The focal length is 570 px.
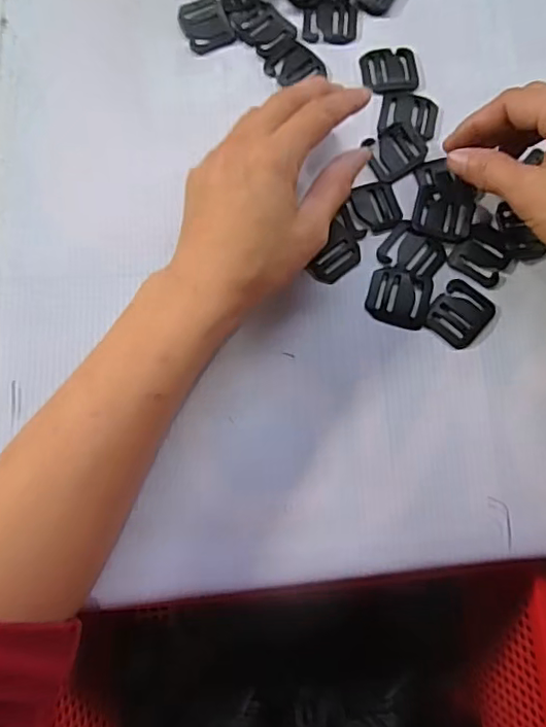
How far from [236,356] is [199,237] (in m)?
0.074

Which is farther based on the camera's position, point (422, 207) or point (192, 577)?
point (422, 207)

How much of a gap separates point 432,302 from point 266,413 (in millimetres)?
113

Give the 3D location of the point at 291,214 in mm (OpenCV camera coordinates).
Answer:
(9, -73, 281)

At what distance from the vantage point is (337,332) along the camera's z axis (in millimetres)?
328

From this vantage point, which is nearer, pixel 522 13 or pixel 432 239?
pixel 432 239

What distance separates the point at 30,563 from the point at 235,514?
103 millimetres

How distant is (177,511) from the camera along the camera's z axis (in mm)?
303

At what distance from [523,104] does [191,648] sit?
38.9 centimetres

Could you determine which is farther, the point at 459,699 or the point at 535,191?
the point at 459,699

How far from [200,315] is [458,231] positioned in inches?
6.55

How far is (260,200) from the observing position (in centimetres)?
27.4

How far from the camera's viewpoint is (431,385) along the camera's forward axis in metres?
0.320

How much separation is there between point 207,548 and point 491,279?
0.719 ft

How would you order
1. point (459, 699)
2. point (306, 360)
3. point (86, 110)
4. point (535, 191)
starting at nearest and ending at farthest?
point (535, 191), point (306, 360), point (86, 110), point (459, 699)

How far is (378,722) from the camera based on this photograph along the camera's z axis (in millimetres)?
393

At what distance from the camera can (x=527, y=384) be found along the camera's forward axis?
32.0cm

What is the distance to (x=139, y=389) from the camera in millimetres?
260

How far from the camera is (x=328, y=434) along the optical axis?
314 millimetres

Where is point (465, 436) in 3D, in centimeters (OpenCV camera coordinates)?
(10.6, 4.0, 31.5)

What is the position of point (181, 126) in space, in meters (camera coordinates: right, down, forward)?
(-0.058, -0.150, 0.363)

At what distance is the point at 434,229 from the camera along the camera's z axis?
0.336 meters

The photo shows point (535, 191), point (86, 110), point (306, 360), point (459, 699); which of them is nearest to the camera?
point (535, 191)
